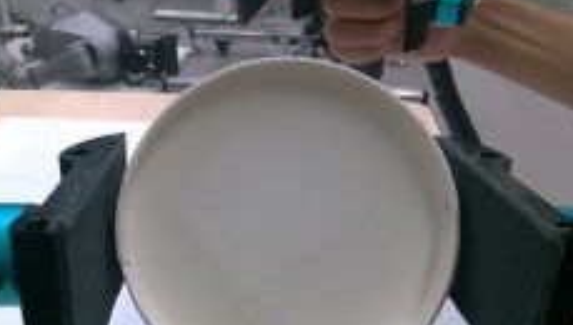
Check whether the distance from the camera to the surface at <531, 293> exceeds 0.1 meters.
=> Nope
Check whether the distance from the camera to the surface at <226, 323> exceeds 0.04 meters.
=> Yep
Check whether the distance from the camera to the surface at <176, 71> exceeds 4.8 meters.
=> Nope
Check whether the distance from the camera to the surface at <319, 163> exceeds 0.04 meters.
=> Yep
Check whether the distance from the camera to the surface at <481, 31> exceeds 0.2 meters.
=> Yep
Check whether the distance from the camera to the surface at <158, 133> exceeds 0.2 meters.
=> Nope
